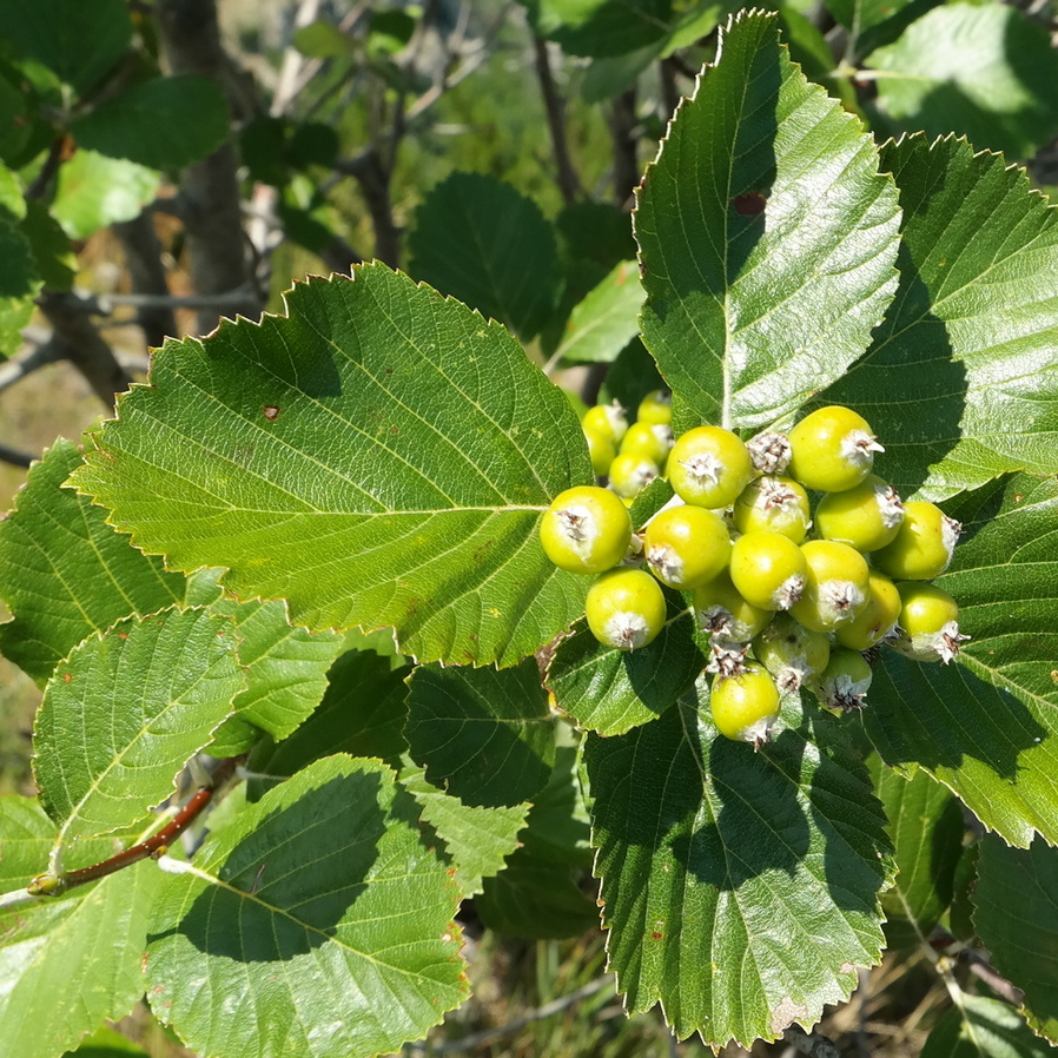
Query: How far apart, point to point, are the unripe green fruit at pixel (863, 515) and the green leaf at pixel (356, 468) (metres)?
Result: 0.068
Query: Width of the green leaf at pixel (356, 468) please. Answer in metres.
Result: 0.049
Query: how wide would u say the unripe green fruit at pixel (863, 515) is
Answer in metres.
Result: 0.012
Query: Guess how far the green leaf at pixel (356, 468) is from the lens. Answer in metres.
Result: 0.188
